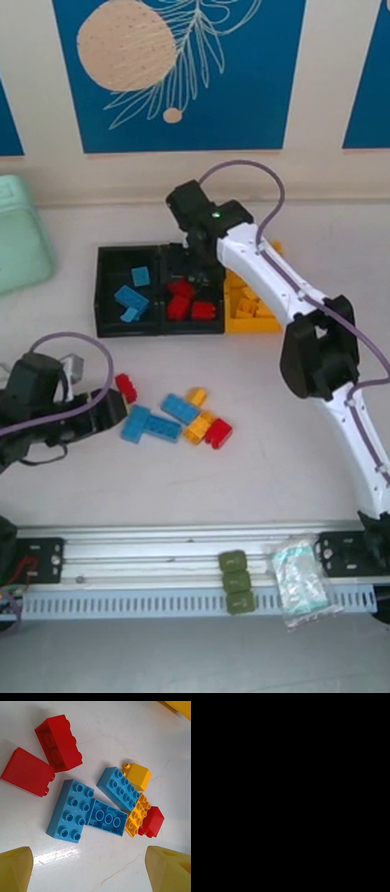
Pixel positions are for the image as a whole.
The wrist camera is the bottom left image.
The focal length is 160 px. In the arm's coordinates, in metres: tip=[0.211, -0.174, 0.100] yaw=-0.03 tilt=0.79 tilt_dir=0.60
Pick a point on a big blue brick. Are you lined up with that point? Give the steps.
Big blue brick: pixel (72, 810)
Where the gripper would land if it went straight down: (36, 829)
Offset right in the image ≈ 0.030 m
Offset up in the image ≈ 0.019 m
Image right, in the arm's axes = (cos(yaw), sin(yaw)) = (cos(-0.03), sin(-0.03)) = (1.000, -0.030)
Image up, in the arm's axes = (-sin(yaw), cos(yaw)) = (0.030, 1.000)
Move = offset right · image right + offset up · image up = 0.030 · (1.000, -0.030) + 0.019 · (0.030, 1.000) = (0.031, 0.018) m
Goal = tip + move = (0.211, -0.174) + (0.031, 0.018) = (0.242, -0.156) m
Distance to move = √(0.031² + 0.018²) = 0.036 m
Lined up (within 0.02 m)? 0.036 ≥ 0.02, so no
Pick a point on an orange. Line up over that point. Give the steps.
Orange: pixel (137, 816)
Where the gripper would land if it went straight down: (36, 829)
Offset right in the image ≈ 0.141 m
Offset up in the image ≈ 0.003 m
Image right, in the arm's axes = (cos(yaw), sin(yaw)) = (cos(-0.03), sin(-0.03)) = (1.000, -0.030)
Image up, in the arm's axes = (-sin(yaw), cos(yaw)) = (0.030, 1.000)
Move = offset right · image right + offset up · image up = 0.141 · (1.000, -0.030) + 0.003 · (0.030, 1.000) = (0.141, -0.001) m
Goal = tip + move = (0.211, -0.174) + (0.141, -0.001) = (0.352, -0.175) m
Distance to move = √(0.141² + (-0.001)²) = 0.141 m
Lined up before moving (within 0.02 m)? 0.141 ≥ 0.02, so no
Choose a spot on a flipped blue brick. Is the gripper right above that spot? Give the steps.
Flipped blue brick: pixel (107, 818)
Where the gripper would land if it went straight down: (36, 829)
Offset right in the image ≈ 0.085 m
Offset up in the image ≈ 0.006 m
Image right, in the arm's axes = (cos(yaw), sin(yaw)) = (cos(-0.03), sin(-0.03)) = (1.000, -0.030)
Image up, in the arm's axes = (-sin(yaw), cos(yaw)) = (0.030, 1.000)
Move = offset right · image right + offset up · image up = 0.085 · (1.000, -0.030) + 0.006 · (0.030, 1.000) = (0.085, 0.003) m
Goal = tip + move = (0.211, -0.174) + (0.085, 0.003) = (0.296, -0.171) m
Distance to move = √(0.085² + 0.003²) = 0.085 m
Lined up (within 0.02 m)? 0.085 ≥ 0.02, so no
